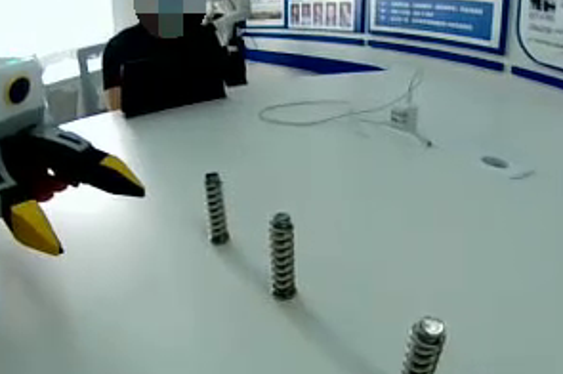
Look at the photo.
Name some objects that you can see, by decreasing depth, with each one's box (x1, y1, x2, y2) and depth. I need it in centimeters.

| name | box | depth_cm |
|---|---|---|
| white power adapter | [389, 103, 418, 135] | 58.0 |
| metal spring | [204, 172, 229, 244] | 29.4 |
| metal spring | [269, 212, 296, 300] | 23.6 |

